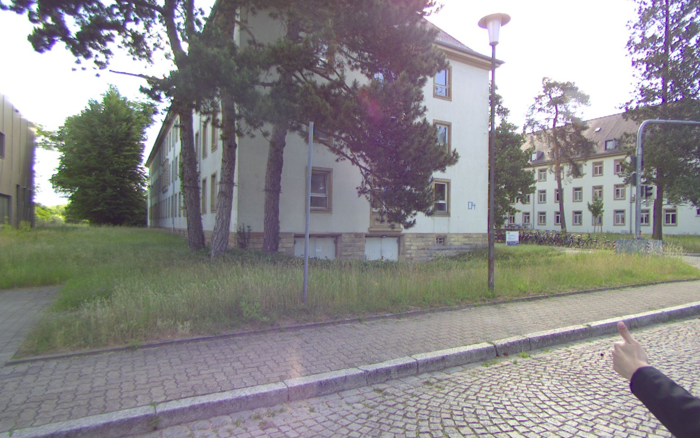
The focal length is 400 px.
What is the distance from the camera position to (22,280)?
864cm

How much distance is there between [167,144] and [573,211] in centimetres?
5852

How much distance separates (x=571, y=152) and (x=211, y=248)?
5300 cm

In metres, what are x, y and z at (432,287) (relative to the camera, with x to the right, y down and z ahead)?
(1.65, 1.31, 7.91)

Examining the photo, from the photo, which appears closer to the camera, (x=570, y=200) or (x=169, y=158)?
(x=169, y=158)

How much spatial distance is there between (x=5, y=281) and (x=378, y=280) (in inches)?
315

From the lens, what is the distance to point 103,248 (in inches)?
585

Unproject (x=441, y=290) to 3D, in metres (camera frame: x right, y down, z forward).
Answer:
(1.74, 1.30, 7.55)

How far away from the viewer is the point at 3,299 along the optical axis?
23.0ft

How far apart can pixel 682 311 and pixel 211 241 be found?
1214cm

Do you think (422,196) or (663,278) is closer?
(663,278)

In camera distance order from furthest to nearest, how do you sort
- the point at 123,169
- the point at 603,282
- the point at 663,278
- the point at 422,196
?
1. the point at 123,169
2. the point at 422,196
3. the point at 663,278
4. the point at 603,282

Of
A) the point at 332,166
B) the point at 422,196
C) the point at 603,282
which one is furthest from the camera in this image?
the point at 332,166

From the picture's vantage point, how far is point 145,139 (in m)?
52.1

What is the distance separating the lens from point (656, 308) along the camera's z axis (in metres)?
7.28

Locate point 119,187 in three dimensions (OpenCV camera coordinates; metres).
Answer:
(-25.83, -3.35, 44.09)

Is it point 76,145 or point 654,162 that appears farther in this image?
point 76,145

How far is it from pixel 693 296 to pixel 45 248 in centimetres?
1901

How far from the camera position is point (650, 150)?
30.5 metres

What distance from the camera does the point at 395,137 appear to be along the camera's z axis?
38.1 ft

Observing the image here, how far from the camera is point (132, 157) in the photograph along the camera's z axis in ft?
157

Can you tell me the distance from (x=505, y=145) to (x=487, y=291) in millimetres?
35189

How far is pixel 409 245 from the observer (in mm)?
23381
